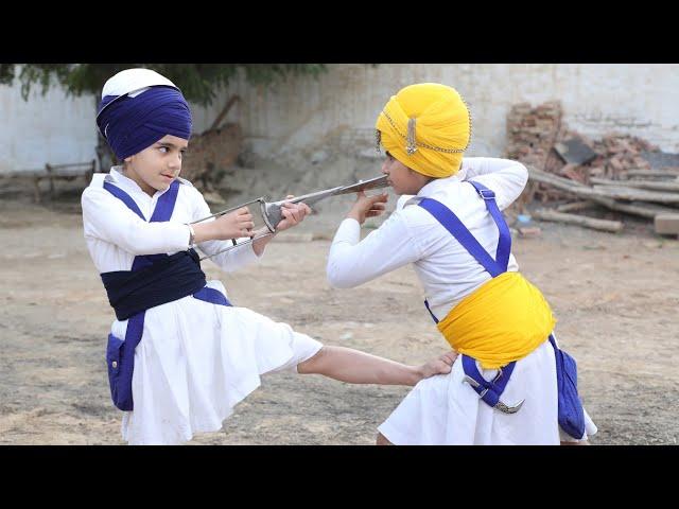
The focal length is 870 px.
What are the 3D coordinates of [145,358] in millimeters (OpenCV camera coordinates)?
(-687, 371, 3104)

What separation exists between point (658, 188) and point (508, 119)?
2842mm

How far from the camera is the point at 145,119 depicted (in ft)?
10.0

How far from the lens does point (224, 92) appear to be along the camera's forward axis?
16.3 meters

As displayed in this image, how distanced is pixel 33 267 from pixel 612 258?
20.9 ft

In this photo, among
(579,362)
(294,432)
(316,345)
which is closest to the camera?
(316,345)

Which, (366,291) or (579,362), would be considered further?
(366,291)

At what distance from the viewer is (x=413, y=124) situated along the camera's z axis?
287 centimetres

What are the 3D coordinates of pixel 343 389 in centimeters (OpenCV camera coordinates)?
(2, 81, 525)

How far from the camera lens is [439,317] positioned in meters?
2.99

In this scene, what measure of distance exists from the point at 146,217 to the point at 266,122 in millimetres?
13140

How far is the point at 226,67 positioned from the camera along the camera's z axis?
13438mm

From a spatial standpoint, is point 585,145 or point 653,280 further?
point 585,145

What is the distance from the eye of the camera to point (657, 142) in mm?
13258

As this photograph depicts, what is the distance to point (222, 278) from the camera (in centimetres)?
880

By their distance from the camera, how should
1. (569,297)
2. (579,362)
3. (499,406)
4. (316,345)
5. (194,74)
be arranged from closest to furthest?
(499,406) < (316,345) < (579,362) < (569,297) < (194,74)

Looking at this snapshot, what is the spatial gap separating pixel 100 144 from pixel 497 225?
15151mm

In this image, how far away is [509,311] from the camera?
285 centimetres

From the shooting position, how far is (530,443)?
9.45 feet

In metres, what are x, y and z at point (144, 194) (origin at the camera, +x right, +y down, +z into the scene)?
(-0.71, -0.22, 3.19)

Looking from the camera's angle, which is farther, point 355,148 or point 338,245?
point 355,148

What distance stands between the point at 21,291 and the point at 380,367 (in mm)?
5793

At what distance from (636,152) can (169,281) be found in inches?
442
